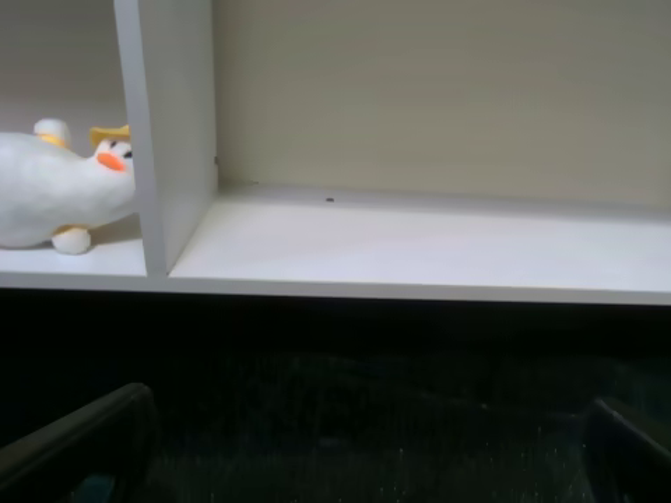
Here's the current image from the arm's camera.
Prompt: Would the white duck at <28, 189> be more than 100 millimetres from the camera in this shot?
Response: Yes.

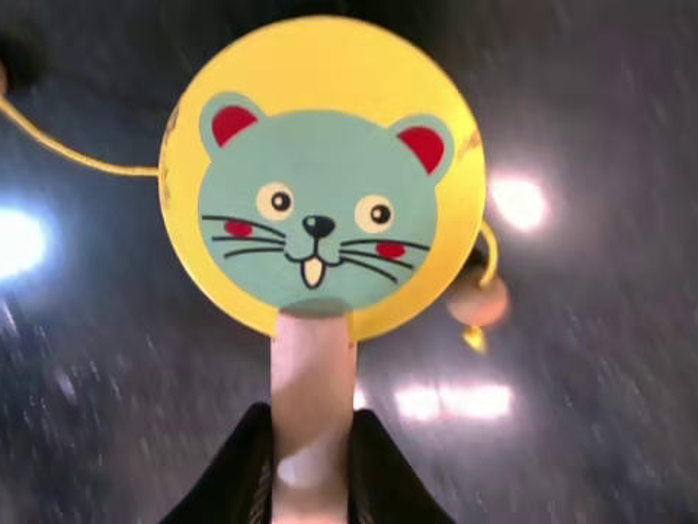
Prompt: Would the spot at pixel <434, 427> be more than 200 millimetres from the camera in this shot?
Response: No.

